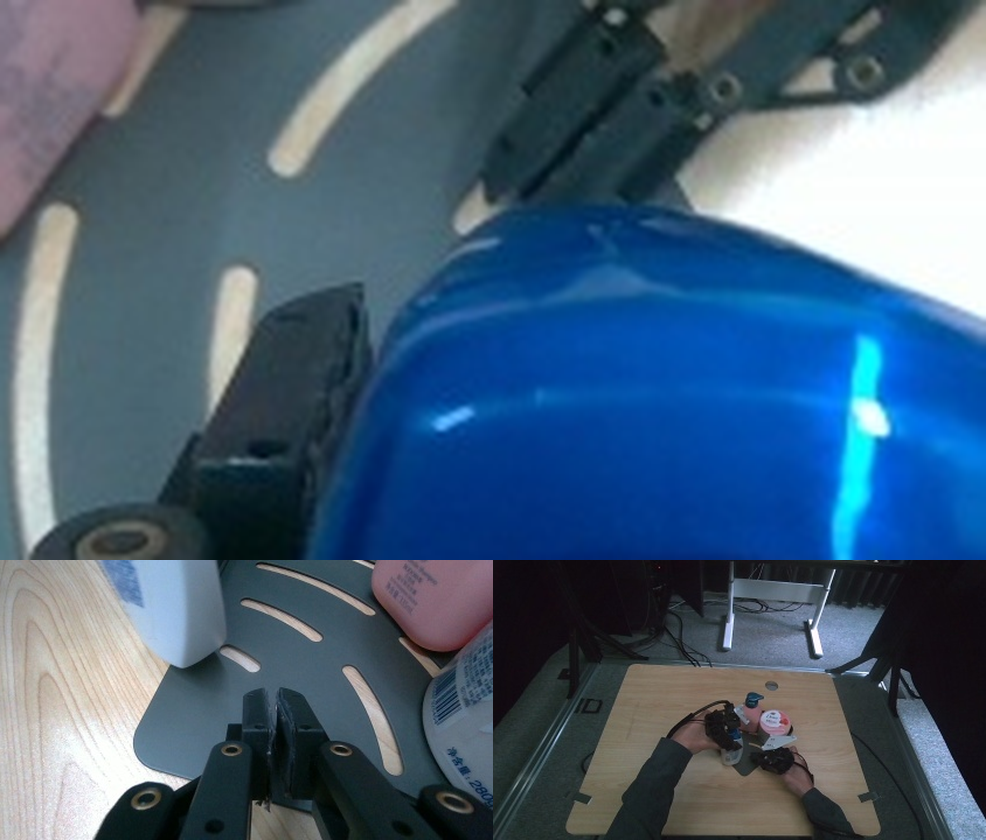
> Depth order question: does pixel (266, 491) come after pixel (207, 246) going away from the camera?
No
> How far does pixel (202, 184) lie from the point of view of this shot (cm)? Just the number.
21.7
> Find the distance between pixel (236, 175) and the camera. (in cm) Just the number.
21.8
